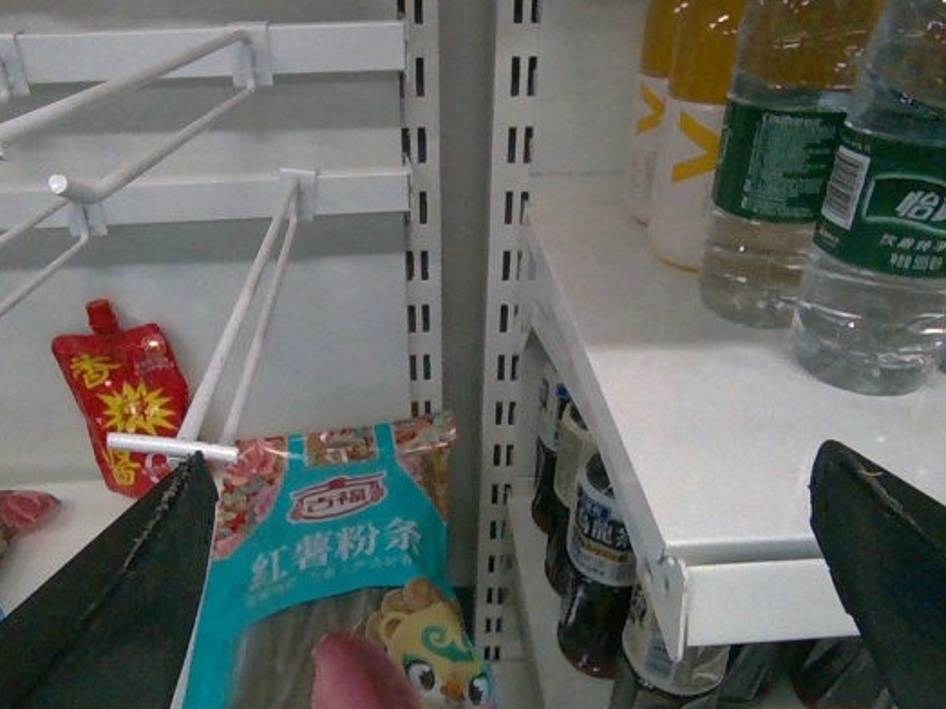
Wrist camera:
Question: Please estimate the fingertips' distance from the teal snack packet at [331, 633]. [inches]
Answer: Roughly 15.6 in

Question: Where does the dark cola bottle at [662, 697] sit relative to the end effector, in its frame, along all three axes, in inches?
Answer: Right by 4.7 in, then down by 12.9 in, then forward by 7.0 in

